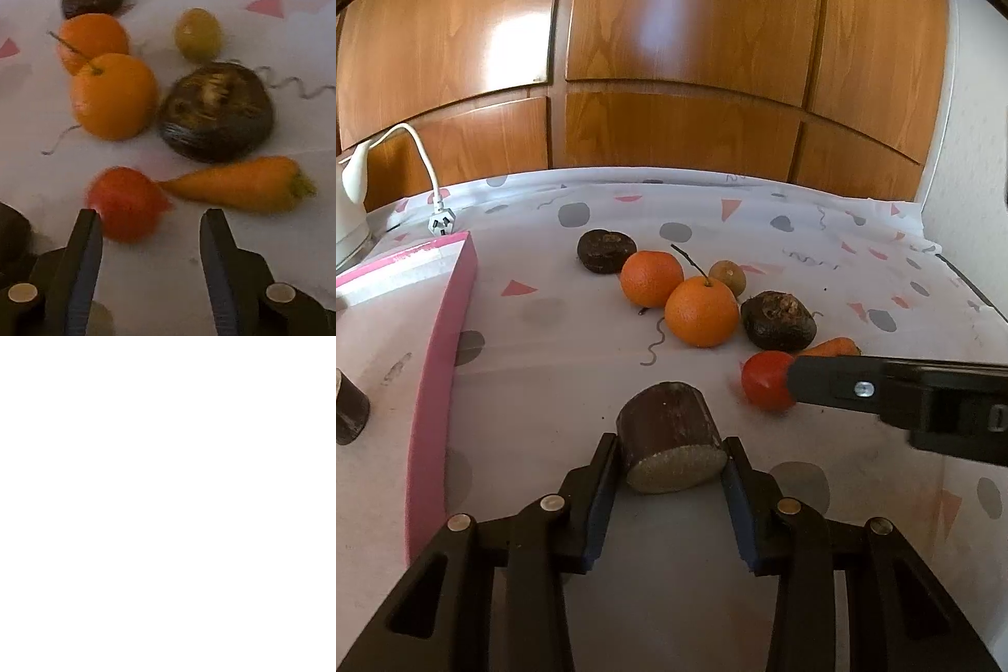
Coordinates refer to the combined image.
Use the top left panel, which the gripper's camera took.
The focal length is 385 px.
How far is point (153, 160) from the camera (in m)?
0.17
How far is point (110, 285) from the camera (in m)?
0.14
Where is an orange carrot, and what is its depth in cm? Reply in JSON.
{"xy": [239, 184], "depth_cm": 13.3}
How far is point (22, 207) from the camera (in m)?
0.17
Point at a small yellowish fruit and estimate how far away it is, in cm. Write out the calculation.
Pixel: (197, 33)
Edge pixels: (173, 41), (222, 29)
Size in the image = √((222 - 173)² + (41 - 29)²) = 50 px
Actual size ≈ 2.5 cm
Distance from the camera = focal length · actual size / size in the image = 385 · 2.5 / 50 = 19.2 cm
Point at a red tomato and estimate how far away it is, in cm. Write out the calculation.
Pixel: (128, 203)
Edge pixels: (101, 172), (152, 234)
Size in the image = √((152 - 101)² + (234 - 172)²) = 80 px
Actual size ≈ 3.1 cm
Distance from the camera = focal length · actual size / size in the image = 385 · 3.1 / 80 = 14.9 cm
